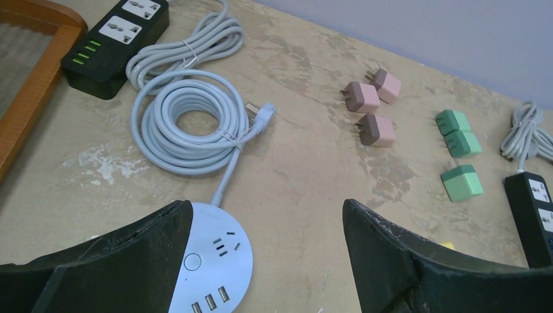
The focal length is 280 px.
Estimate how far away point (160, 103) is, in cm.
28.1
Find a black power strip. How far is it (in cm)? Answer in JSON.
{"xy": [129, 29], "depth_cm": 32.5}
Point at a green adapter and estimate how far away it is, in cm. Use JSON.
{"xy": [460, 178], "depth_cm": 40.6}
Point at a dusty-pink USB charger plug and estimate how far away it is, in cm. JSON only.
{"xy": [387, 84], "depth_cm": 45.2}
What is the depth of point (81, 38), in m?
0.309
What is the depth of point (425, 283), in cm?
6.8
